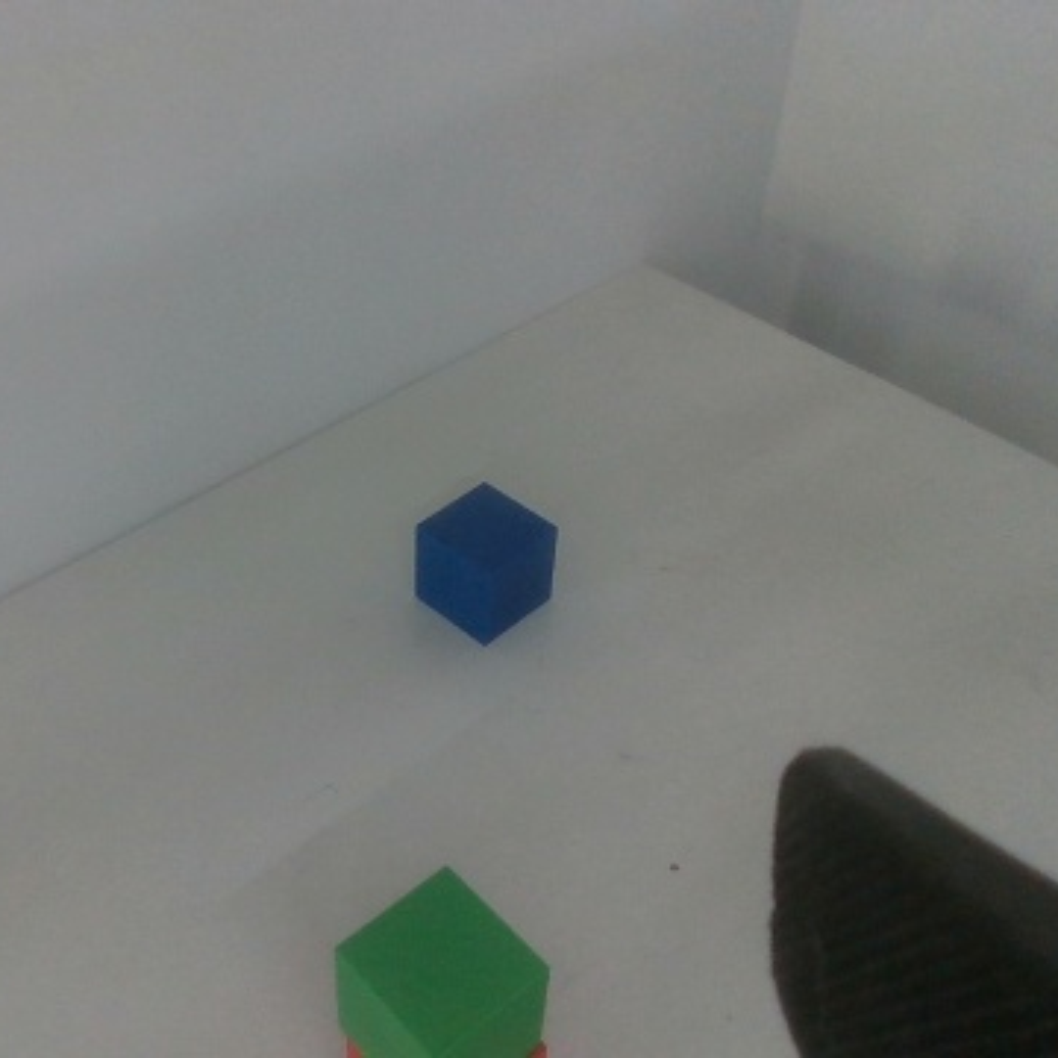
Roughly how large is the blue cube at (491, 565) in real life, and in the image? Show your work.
True size ≈ 7.3 cm
Opposite edges: (426, 518), (540, 601)
Size in pixels = √((540 - 426)² + (601 - 518)²) = 141 px
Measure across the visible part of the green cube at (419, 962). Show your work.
True size ≈ 6.7 cm
Opposite edges: (336, 962), (542, 962)
Size in pixels = 542 - 336 = 206 px
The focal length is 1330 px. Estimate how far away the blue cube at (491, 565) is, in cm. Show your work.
Distance from the camera = focal length · true size / size in pixels = 1330 · 7.3 / 141 = 68.9 cm
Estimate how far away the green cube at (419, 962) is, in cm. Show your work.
Distance from the camera = focal length · true size / size in pixels = 1330 · 6.7 / 206 = 43.3 cm
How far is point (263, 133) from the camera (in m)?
0.661
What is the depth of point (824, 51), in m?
0.908
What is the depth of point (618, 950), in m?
0.552
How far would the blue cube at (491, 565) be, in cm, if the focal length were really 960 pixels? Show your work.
Distance from the camera = focal length · true size / size in pixels = 960 · 7.3 / 141 = 49.7 cm
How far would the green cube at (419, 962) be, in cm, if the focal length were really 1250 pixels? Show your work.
Distance from the camera = focal length · true size / size in pixels = 1250 · 6.7 / 206 = 40.7 cm
